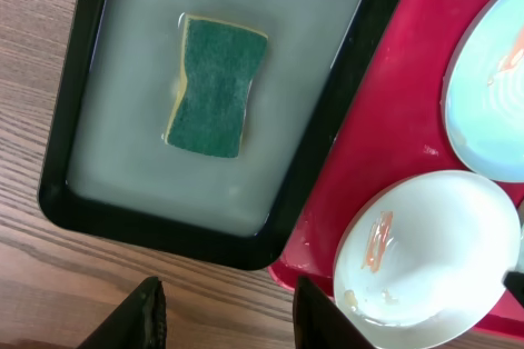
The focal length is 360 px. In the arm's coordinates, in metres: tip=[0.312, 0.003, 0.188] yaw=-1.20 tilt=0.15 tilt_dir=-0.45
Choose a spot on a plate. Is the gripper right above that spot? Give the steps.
Plate: pixel (427, 255)
Where the gripper would land: (202, 132)
Offset right in the picture ≈ 0.216 m
Offset up in the picture ≈ -0.134 m
Picture right, in the arm's axes = (cos(yaw), sin(yaw)) = (cos(-1.20), sin(-1.20)) = (0.362, -0.932)
Picture up, in the arm's axes = (-sin(yaw), cos(yaw)) = (0.932, 0.362)
Move = offset right * picture right + offset up * picture up = 0.216 * (0.362, -0.932) + (-0.134) * (0.932, 0.362) = (-0.047, -0.250) m
Goal = tip + move = (0.312, 0.003) + (-0.047, -0.250) = (0.265, -0.247) m
Distance to move = sqrt((-0.047)^2 + (-0.250)^2) = 0.254 m
Lined up (within 0.02 m)? 0.254 >= 0.02, so no
